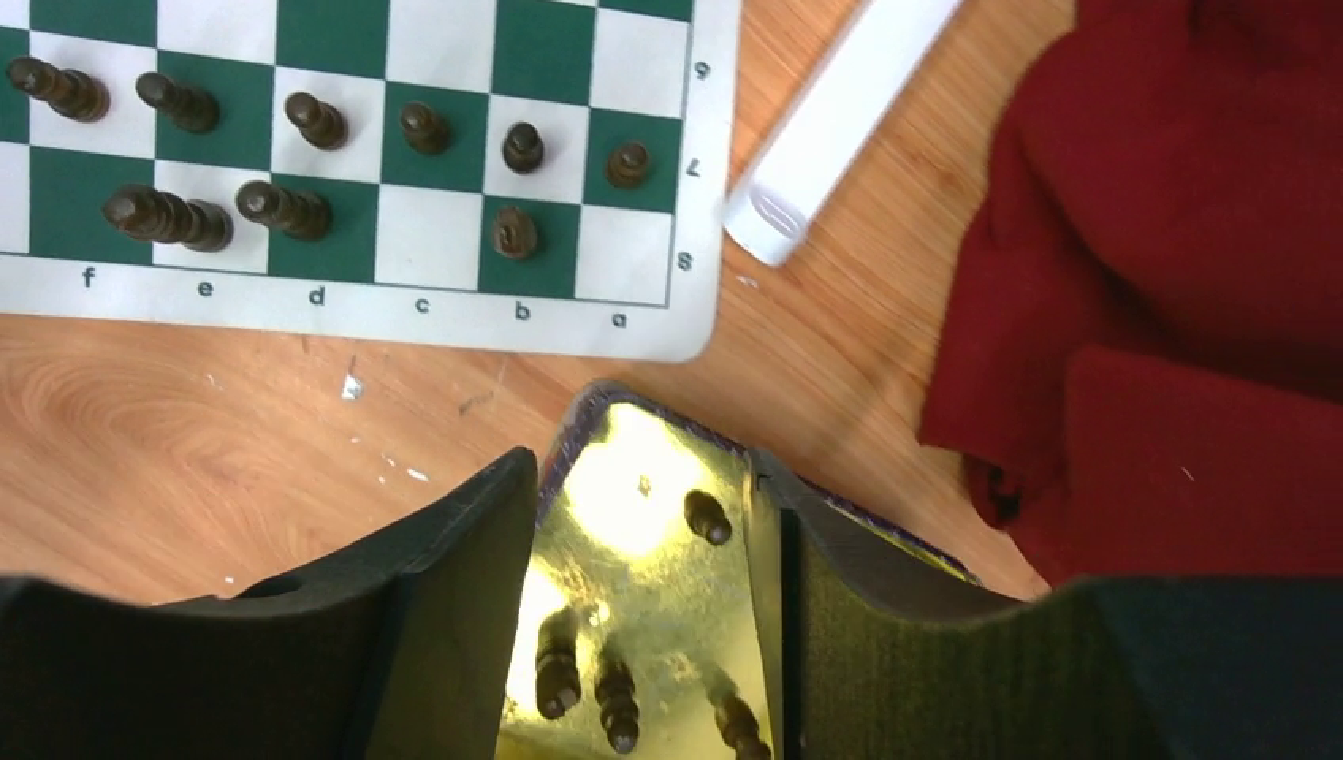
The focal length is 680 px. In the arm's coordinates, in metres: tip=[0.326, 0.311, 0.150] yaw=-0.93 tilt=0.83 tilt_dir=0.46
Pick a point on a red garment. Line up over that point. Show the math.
Red garment: pixel (1134, 395)
Spot straight below the gripper: (599, 420)
Offset right in the image ≈ 0.130 m
Offset up in the image ≈ 0.014 m
Image right, in the arm's axes = (cos(yaw), sin(yaw)) = (cos(-0.93), sin(-0.93)) = (0.598, -0.802)
Image up, in the arm's axes = (-sin(yaw), cos(yaw)) = (0.802, 0.598)
Move = offset right × image right + offset up × image up = 0.130 × (0.598, -0.802) + 0.014 × (0.802, 0.598) = (0.089, -0.096) m
Goal = tip + move = (0.326, 0.311) + (0.089, -0.096) = (0.415, 0.215) m
Length of the move = √(0.089² + (-0.096)²) = 0.131 m
Lined up before moving (within 0.02 m)? 0.131 ≥ 0.02, so no
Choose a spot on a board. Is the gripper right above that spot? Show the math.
Board: pixel (608, 70)
Spot straight below the gripper: (599, 420)
Offset right in the image ≈ 0.007 m
Offset up in the image ≈ 0.130 m
Image right, in the arm's axes = (cos(yaw), sin(yaw)) = (cos(-0.93), sin(-0.93)) = (0.598, -0.802)
Image up, in the arm's axes = (-sin(yaw), cos(yaw)) = (0.802, 0.598)
Move = offset right × image right + offset up × image up = 0.007 × (0.598, -0.802) + 0.130 × (0.802, 0.598) = (0.108, 0.072) m
Goal = tip + move = (0.326, 0.311) + (0.108, 0.072) = (0.434, 0.383) m
Length of the move = √(0.108² + 0.072²) = 0.130 m
Lined up (within 0.02 m)? 0.130 ≥ 0.02, so no
